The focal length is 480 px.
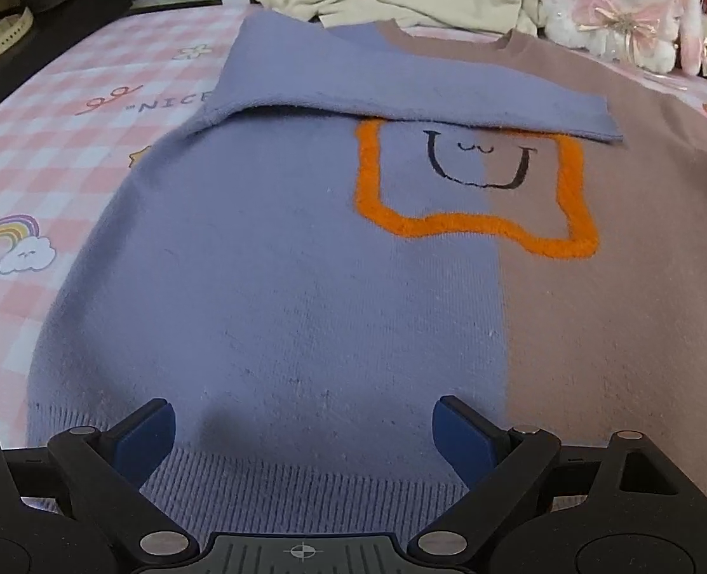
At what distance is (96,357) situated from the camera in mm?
178

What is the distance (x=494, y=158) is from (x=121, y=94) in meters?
0.314

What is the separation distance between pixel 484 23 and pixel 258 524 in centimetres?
47.6

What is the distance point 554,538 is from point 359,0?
1.661ft

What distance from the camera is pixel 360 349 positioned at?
0.185 metres

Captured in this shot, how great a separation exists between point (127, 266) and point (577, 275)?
218 mm

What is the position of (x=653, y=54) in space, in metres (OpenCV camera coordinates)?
(0.323, -0.241, 0.384)

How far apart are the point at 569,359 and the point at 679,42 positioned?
0.446 meters

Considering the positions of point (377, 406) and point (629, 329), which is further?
point (629, 329)

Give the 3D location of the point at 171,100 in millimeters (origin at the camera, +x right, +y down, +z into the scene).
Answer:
(-143, -150, 340)

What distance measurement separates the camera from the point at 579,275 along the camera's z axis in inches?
8.27

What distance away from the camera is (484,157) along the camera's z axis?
26.6cm

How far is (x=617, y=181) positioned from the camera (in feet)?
0.841

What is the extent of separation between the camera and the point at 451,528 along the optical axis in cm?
6.5

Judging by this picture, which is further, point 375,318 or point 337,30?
point 337,30

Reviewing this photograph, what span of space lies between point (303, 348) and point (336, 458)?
0.048 meters

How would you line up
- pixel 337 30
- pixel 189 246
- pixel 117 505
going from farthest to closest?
pixel 337 30 → pixel 189 246 → pixel 117 505

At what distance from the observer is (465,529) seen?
64 mm

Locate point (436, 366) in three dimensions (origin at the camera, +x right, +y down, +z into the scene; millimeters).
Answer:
(32, 30, 178)

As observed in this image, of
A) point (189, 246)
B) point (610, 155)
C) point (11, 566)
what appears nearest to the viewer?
point (11, 566)

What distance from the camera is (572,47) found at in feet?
1.380

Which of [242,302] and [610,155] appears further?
[610,155]

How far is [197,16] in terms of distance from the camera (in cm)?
48.6
